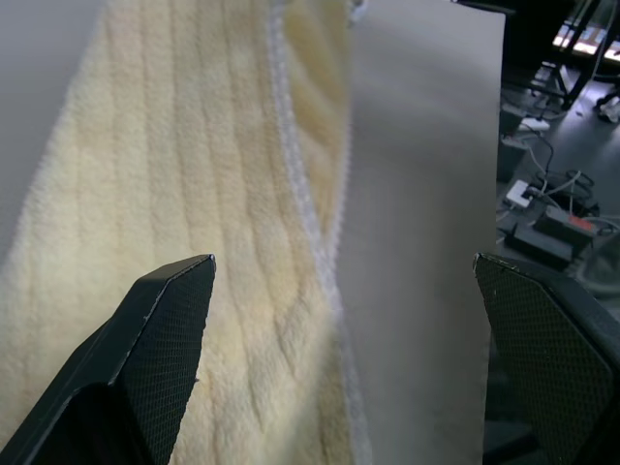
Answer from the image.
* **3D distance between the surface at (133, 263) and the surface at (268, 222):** 62 mm
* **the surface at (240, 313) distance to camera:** 144 mm
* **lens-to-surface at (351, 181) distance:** 225 mm
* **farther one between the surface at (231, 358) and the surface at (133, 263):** the surface at (133, 263)
